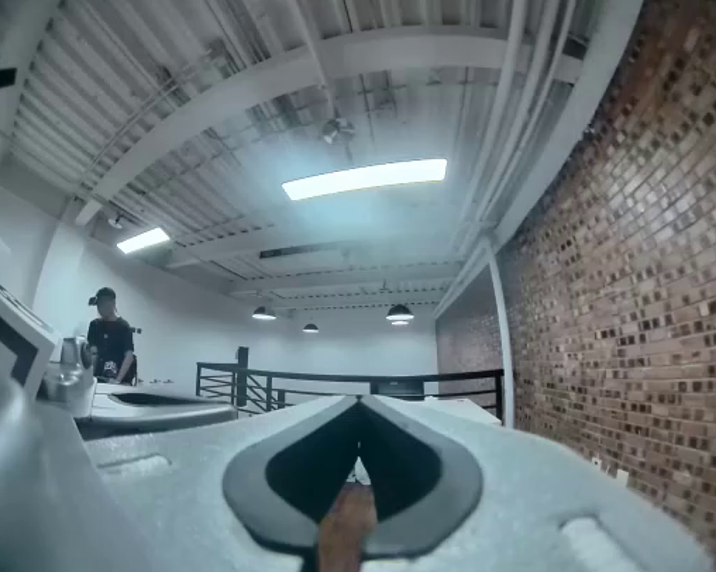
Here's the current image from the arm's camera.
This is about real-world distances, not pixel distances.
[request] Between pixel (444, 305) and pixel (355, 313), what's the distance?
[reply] approx. 308 centimeters
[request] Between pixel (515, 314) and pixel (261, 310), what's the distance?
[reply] approx. 457 centimeters
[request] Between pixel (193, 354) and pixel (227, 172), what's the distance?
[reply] approx. 411 centimeters
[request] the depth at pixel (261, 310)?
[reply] approx. 443 centimeters
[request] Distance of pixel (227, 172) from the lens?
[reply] approx. 195 centimeters
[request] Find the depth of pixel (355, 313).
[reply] approx. 743 centimeters
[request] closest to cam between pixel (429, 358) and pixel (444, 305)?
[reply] pixel (444, 305)
